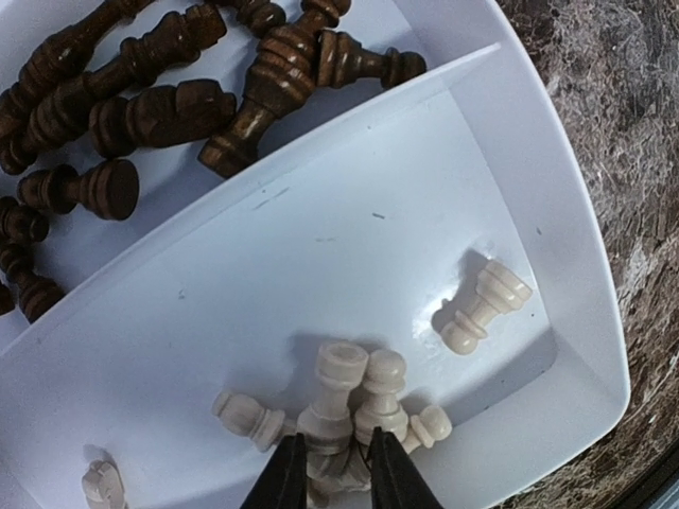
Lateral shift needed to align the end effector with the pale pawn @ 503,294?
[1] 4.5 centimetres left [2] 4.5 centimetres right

2

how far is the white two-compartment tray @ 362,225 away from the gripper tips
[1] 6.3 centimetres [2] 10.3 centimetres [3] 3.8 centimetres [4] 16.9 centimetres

1

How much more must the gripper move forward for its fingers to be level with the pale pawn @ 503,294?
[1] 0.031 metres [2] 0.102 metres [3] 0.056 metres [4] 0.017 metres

4

